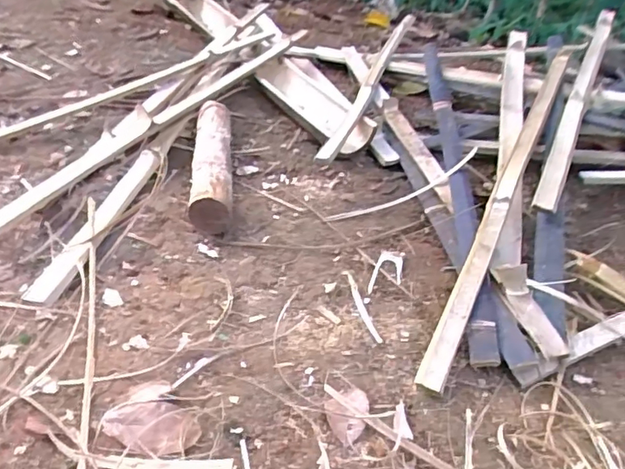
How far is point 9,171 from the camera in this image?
0.821 m

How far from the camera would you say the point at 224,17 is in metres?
1.387

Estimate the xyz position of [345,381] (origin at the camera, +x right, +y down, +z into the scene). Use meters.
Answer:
(0.036, 0.159, 0.590)

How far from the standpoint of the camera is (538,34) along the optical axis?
1637 millimetres

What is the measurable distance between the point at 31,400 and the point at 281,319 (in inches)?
10.72

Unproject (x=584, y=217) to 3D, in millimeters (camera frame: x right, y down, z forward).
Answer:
(456, -28, 913)

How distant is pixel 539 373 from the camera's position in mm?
616

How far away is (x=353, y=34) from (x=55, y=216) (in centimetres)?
103.2

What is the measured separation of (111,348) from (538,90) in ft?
2.800

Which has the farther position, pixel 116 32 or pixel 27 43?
pixel 116 32

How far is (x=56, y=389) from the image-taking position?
1.794ft

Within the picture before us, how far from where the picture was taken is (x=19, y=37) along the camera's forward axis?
1297 millimetres

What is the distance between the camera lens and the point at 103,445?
50.5 centimetres

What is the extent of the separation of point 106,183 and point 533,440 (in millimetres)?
661

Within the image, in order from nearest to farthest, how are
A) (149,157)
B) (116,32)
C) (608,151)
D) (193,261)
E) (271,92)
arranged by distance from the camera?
(193,261)
(149,157)
(608,151)
(271,92)
(116,32)

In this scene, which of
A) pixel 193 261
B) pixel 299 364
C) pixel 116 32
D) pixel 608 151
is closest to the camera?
pixel 299 364

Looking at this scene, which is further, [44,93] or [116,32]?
[116,32]

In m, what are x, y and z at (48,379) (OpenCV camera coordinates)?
(-0.267, 0.147, 0.553)

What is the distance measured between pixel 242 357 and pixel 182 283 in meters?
0.143

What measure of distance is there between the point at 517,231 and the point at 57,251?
0.623 meters

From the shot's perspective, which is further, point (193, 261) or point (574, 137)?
point (574, 137)

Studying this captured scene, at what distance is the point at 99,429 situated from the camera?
1.702 feet

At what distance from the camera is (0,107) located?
3.196 feet
